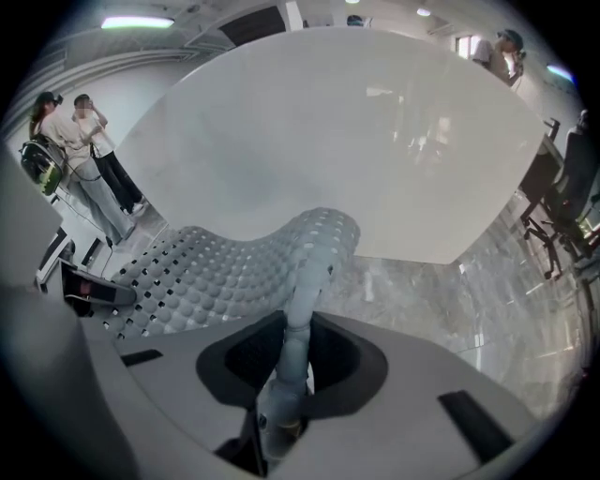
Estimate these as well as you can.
Comparing point <242, 149> with point <374, 290>, the nearer to the camera is point <242, 149>.
The distance from the camera to point <341, 195> is 32.9 cm.
Measured in 3D, the distance from point <190, 130> to point <341, 195> is 41.5 cm.
Measured point to point, point <342, 296> and point <302, 156> are 39.7 cm apart.
Point <302, 156> is at a depth of 27.5 cm.
